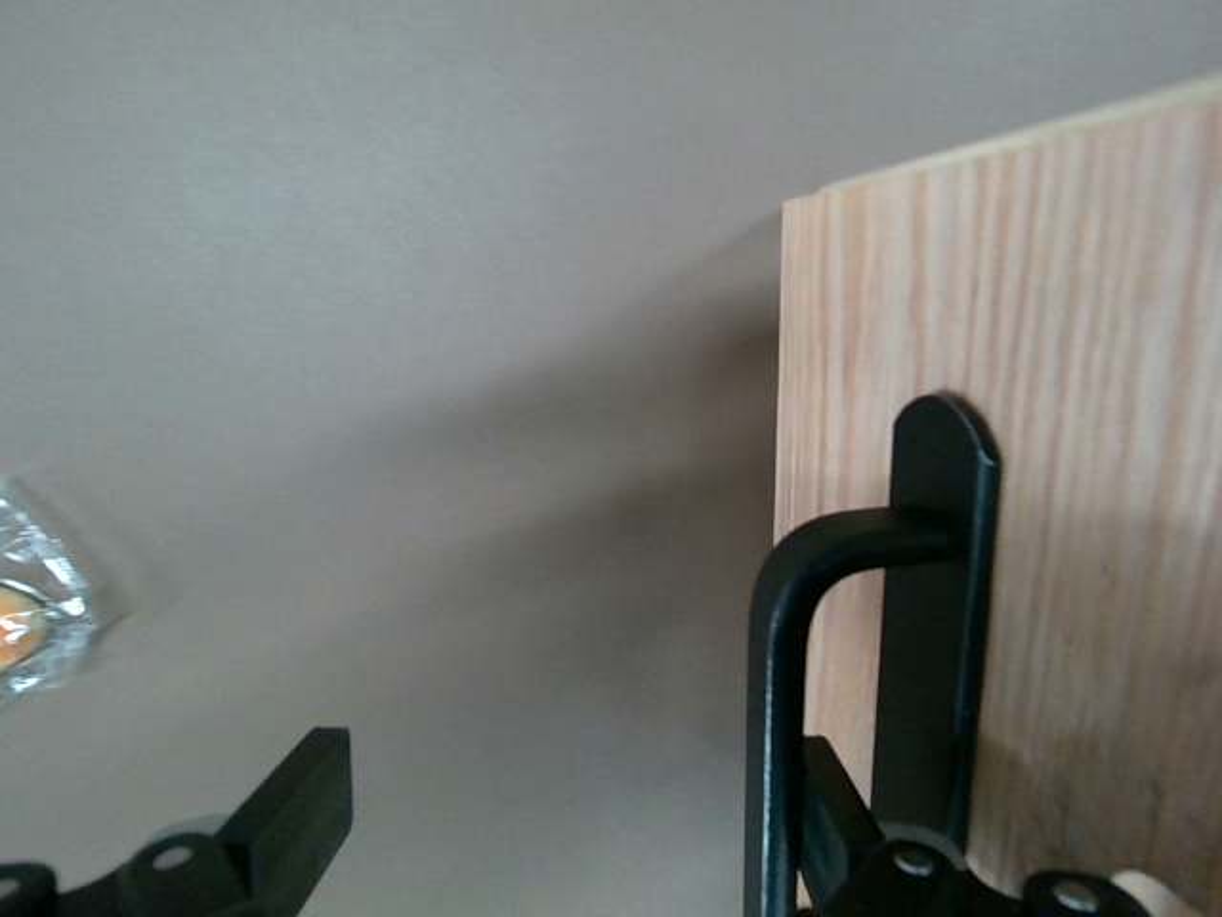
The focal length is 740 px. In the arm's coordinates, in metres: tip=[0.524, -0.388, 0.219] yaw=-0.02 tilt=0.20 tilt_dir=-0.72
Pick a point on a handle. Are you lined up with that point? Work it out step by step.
Handle: pixel (772, 709)
Spot straight below the gripper: (523, 453)
Gap right in the picture ~ 0.038 m
Gap up in the picture ~ 0.013 m (measured parallel to the ground, though from here the point appears below the landing spot)
Picture right, in the arm's axes = (cos(yaw), sin(yaw)) = (cos(-0.02), sin(-0.02)) = (1.000, -0.020)
Picture up, in the arm's axes = (-sin(yaw), cos(yaw)) = (0.020, 1.000)
Move = gap right * picture right + gap up * picture up = 0.038 * (1.000, -0.020) + 0.013 * (0.020, 1.000) = (0.038, 0.012) m
Target = tip + move = (0.524, -0.388) + (0.038, 0.012) = (0.562, -0.376) m
Distance to move = sqrt(0.038**2 + 0.012**2) = 0.040 m
Lined up (within 0.02 m)? 0.040 >= 0.02, so no
